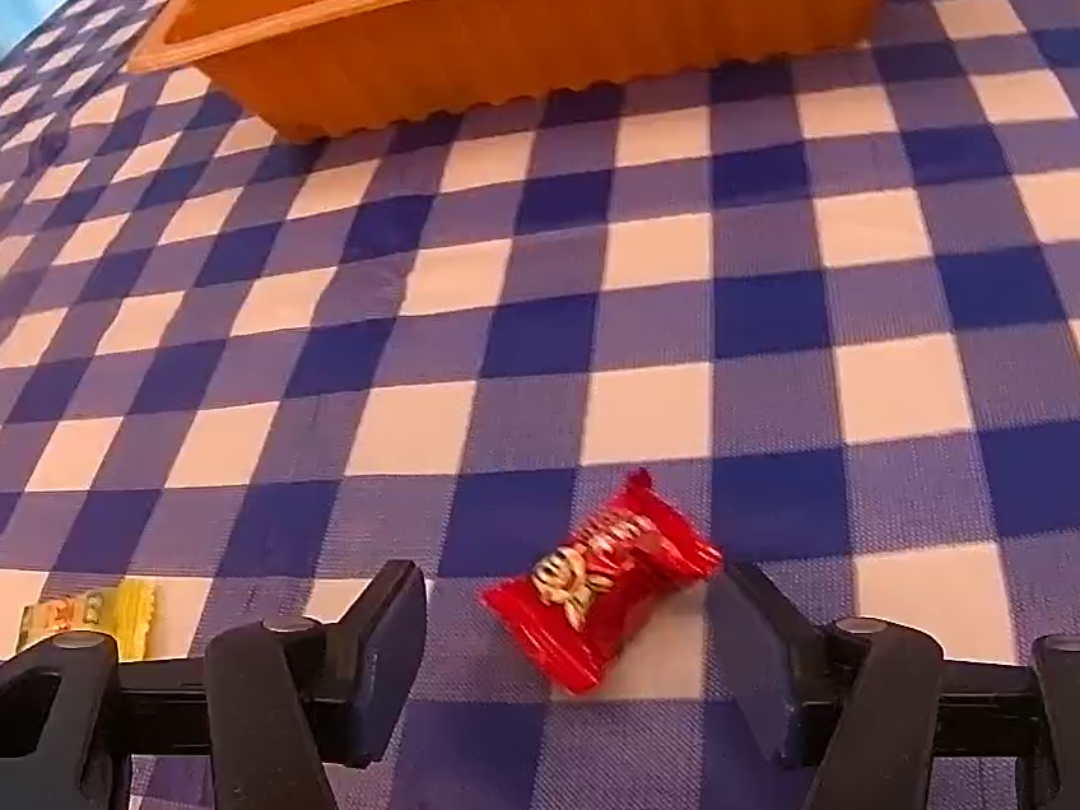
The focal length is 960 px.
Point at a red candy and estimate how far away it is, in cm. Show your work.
Position in the image: (606, 580)
Opposite edges: (525, 655), (679, 511)
Apparent size = sqrt((679 - 525)^2 + (655 - 511)^2) = 211 px
Physical size ≈ 3.8 cm
Depth = focal length * physical size / apparent size = 960 * 3.8 / 211 = 17.3 cm
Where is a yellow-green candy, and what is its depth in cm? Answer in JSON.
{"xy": [93, 610], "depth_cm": 19.6}
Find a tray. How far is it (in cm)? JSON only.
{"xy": [517, 35], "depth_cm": 29.4}
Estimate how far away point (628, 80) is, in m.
0.313
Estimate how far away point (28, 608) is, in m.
0.202
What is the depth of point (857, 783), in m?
0.066
